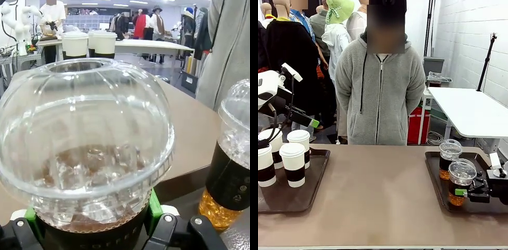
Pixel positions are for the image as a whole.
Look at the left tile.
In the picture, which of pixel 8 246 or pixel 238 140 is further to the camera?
pixel 238 140

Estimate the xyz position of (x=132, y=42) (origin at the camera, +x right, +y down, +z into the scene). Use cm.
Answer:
(8.8, -95.8, 210.5)

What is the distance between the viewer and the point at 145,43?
2.19 m

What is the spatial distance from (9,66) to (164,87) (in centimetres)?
239.2

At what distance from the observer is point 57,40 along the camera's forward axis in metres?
2.18

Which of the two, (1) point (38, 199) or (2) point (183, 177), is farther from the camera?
(2) point (183, 177)

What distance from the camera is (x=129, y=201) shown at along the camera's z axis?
9.3cm

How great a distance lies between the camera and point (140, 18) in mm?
5325

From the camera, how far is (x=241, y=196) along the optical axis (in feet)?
0.52

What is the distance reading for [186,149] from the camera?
360 millimetres

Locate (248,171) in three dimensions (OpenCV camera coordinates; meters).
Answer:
(0.110, 0.040, 0.145)

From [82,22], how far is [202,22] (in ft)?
14.90

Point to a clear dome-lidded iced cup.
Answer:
(83,158)

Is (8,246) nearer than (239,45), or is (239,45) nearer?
(8,246)

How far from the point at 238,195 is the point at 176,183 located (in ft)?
0.34

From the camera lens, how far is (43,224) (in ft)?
0.32

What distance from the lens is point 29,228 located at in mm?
84

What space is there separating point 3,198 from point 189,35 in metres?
4.56
